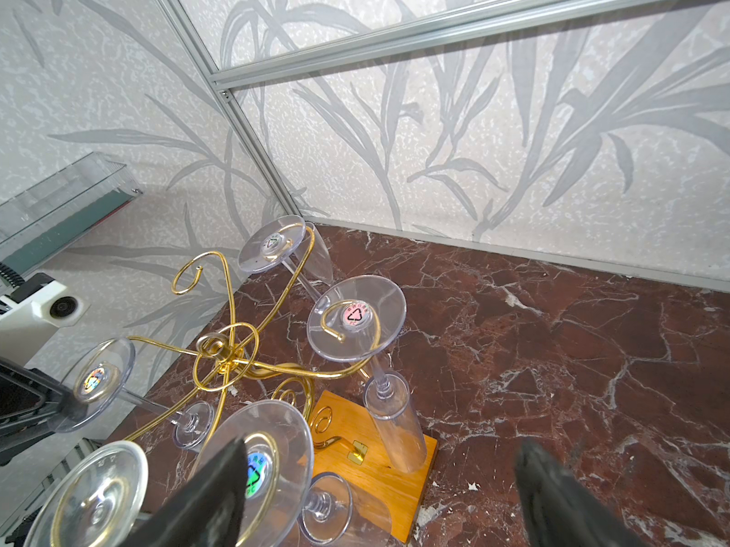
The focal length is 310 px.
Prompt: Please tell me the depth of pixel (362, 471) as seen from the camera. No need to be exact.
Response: It's roughly 45 centimeters from the lens.

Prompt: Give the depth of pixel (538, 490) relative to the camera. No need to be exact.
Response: Around 8 centimeters.

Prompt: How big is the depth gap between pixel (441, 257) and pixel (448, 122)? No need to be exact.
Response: Roughly 14 centimeters.

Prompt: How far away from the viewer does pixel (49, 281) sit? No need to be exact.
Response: I'd estimate 30 centimeters.

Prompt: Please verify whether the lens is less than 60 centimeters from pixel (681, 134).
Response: Yes.

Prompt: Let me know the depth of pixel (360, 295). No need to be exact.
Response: Looks like 23 centimeters.

